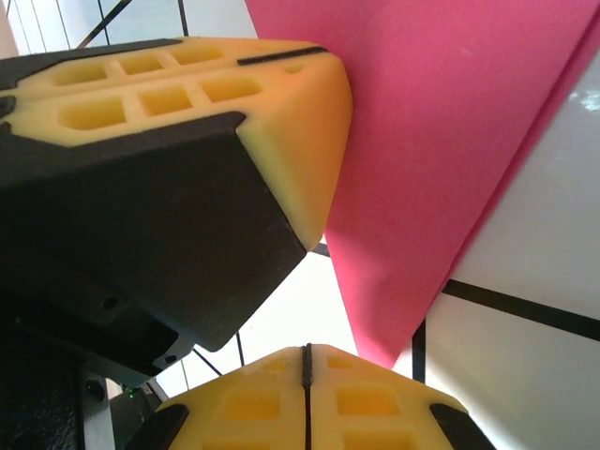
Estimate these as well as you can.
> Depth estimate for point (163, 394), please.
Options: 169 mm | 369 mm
369 mm
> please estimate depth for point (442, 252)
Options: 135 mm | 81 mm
81 mm
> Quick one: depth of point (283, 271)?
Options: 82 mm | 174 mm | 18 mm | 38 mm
82 mm
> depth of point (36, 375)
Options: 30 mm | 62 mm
62 mm
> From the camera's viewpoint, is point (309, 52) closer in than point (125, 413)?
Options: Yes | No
Yes
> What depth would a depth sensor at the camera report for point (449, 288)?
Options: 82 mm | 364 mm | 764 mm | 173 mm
82 mm
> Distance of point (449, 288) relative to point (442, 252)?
8 mm
